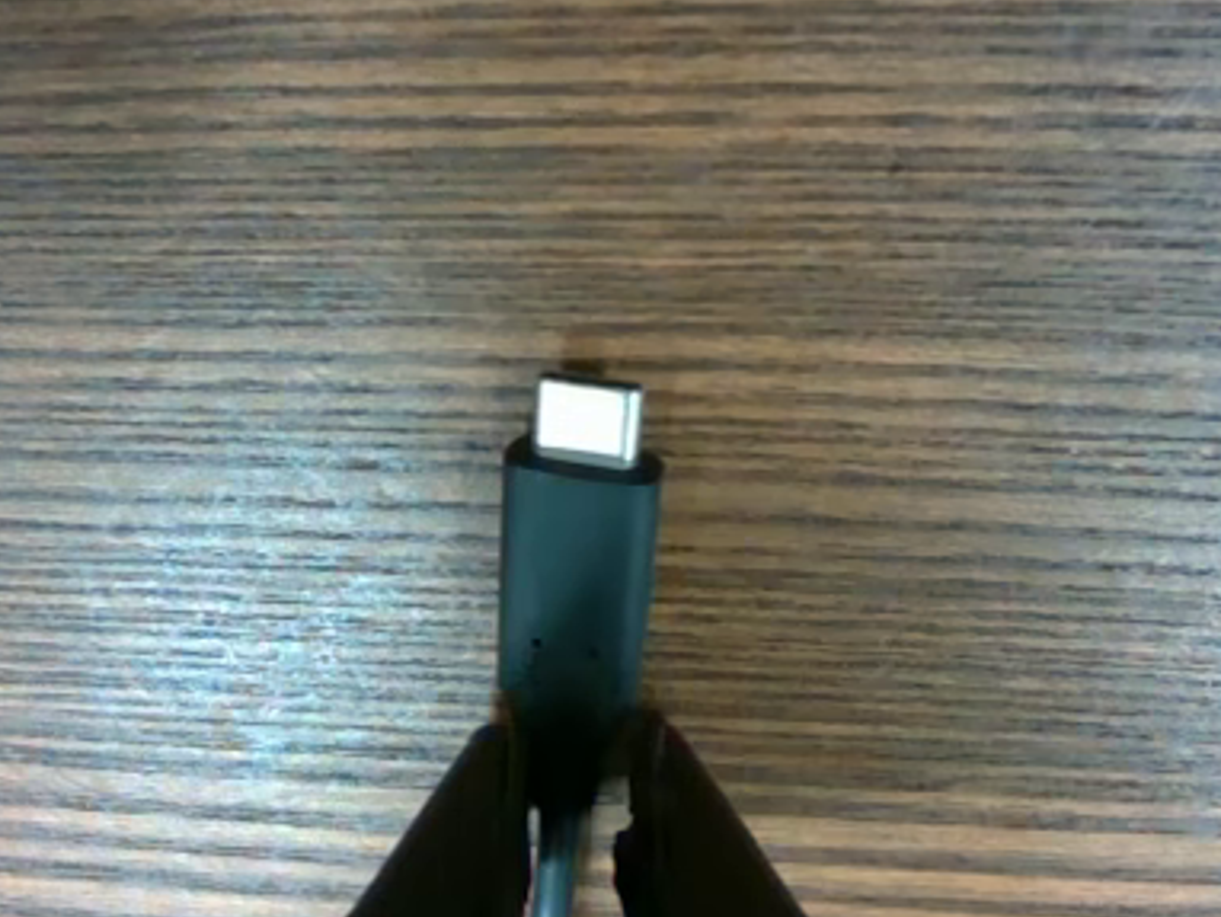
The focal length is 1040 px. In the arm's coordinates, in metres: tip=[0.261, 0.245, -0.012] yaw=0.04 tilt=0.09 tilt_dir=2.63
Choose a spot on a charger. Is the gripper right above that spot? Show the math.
Charger: pixel (583, 589)
Going straight down, the gripper lands at: (579, 773)
Error right in the image ≈ 0.001 m
Error up in the image ≈ 0.021 m
Image right, in the arm's axes = (cos(yaw), sin(yaw)) = (cos(0.04), sin(0.04)) = (0.999, 0.040)
Image up, in the arm's axes = (-sin(yaw), cos(yaw)) = (-0.040, 0.999)
Move = error right · image right + error up · image up = 0.001 · (0.999, 0.040) + 0.021 · (-0.040, 0.999) = (0.000, 0.021) m
New position = tip + move = (0.261, 0.245) + (0.000, 0.021) = (0.261, 0.266) m
Distance to move = √(0.000² + 0.021²) = 0.021 m
Lined up (within 0.02 m)? 0.021 ≥ 0.02, so no
